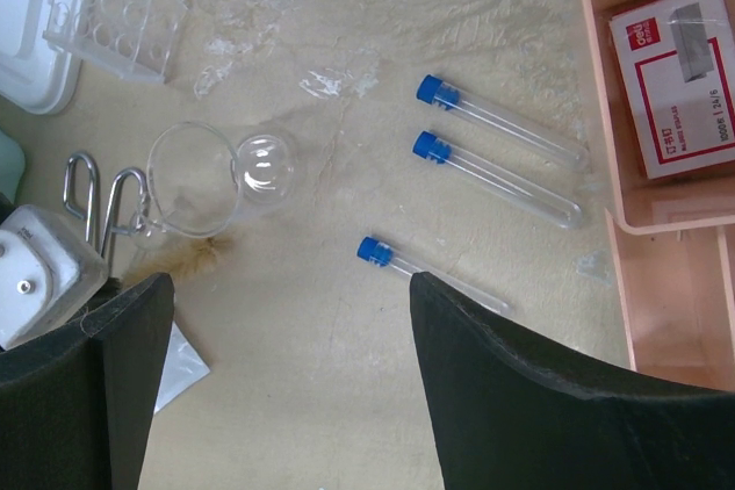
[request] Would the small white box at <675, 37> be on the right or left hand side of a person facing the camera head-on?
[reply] Left.
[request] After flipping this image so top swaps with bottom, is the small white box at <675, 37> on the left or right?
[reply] Right.
